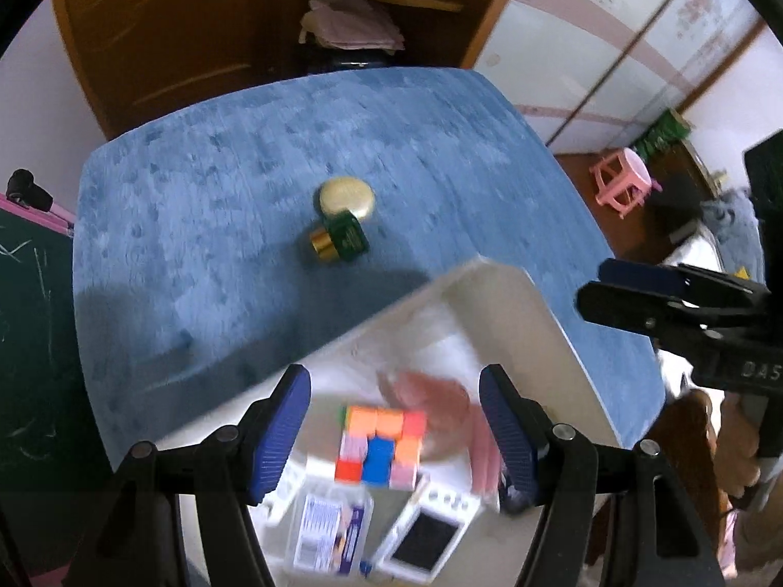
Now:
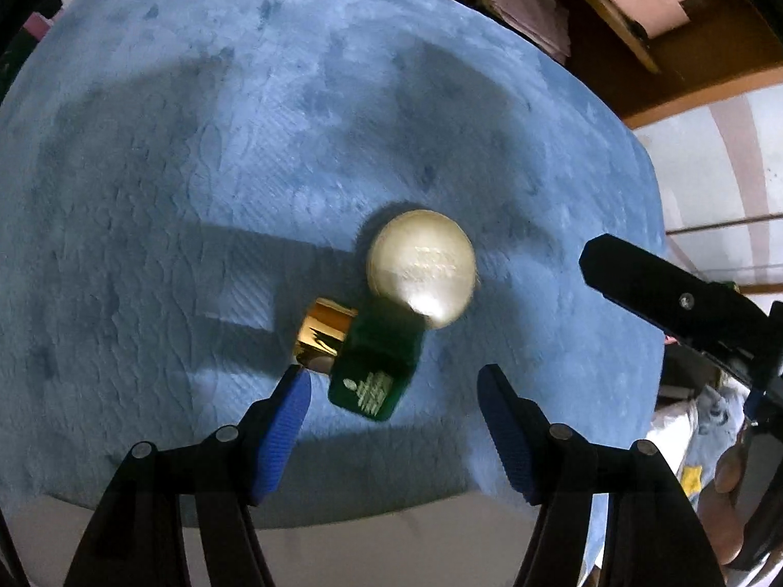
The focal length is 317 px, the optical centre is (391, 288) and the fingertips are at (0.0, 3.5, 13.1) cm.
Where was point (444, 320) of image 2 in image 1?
[366, 214]
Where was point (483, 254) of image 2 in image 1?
[374, 183]
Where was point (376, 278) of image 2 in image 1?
[328, 213]
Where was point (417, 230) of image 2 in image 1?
[335, 188]
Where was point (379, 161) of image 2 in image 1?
[306, 173]
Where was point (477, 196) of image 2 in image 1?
[358, 162]
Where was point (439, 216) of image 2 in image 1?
[342, 179]
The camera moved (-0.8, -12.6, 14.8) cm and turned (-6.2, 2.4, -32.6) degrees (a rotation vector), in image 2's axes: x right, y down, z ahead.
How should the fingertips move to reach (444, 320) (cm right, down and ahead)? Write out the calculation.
Match in image 1: (366, 214)
Lens distortion: small
With the camera's turn undone = (366, 214) rotated by (6.2, -2.4, 32.6) degrees = (407, 173)
Shift in y = 173 − 320 = -147 px
Pixels from centre = 173 − 288 = -115 px
Depth = (focal length × move down − pixels from centre × move ahead) / shift = (317 × (-12.6) − (-115) × 14.8) / (-147) = (-3994.2 − (-1702)) / (-147) = -2292.2 / (-147) = 15.6 cm
Right of the camera = (x − centre x) × depth / focal length = (444 − 391) × 15.6 / 317 = 2.6 cm
Down from the camera = (y − centre y) × depth / focal length = (320 − 288) × 15.6 / 317 = 1.6 cm
From the fingertips = (right, down, depth) − fingertips = (2.6, 1.6, 15.6) − (0.0, 3.5, 13.1) = (2.6, -1.9, 2.5) cm
Between the fingers? no
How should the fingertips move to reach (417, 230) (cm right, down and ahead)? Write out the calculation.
Match in image 1: (335, 188)
Lens distortion: too large to triangulate
Depth ≈ 14.2 cm
Right of the camera = (x − centre x) × depth / focal length = (417 − 391) × 14.2 / 317 = 1.2 cm
Down from the camera = (y − centre y) × depth / focal length = (230 − 288) × 14.2 / 317 = -2.6 cm
From the fingertips = (right, down, depth) − fingertips = (1.2, -2.6, 14.2) − (0.0, 3.5, 13.1) = (1.2, -6.1, 1.1) cm
Between the fingers? no
